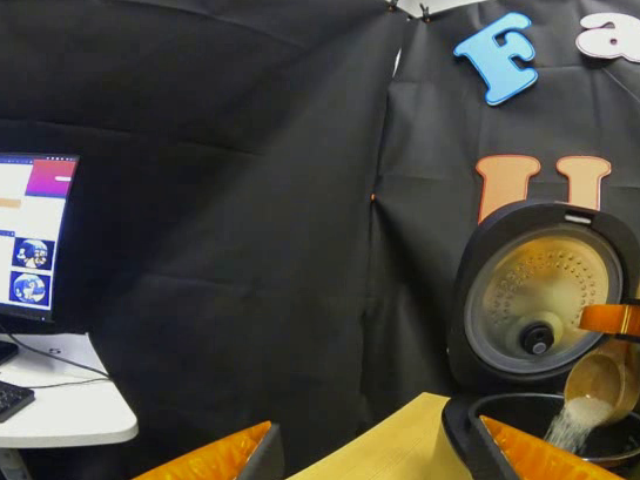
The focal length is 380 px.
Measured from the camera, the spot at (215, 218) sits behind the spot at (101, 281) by one hundred seventeen millimetres.
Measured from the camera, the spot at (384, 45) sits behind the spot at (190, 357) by two hundred eighty-three millimetres.
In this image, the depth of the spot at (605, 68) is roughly six hundred nineteen millimetres.
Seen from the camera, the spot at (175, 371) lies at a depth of seven hundred twenty-five millimetres.
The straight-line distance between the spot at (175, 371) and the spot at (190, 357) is fifty-one millimetres.
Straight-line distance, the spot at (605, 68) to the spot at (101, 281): one thousand two hundred forty-four millimetres.
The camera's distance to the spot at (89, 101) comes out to six hundred thirty-two millimetres.
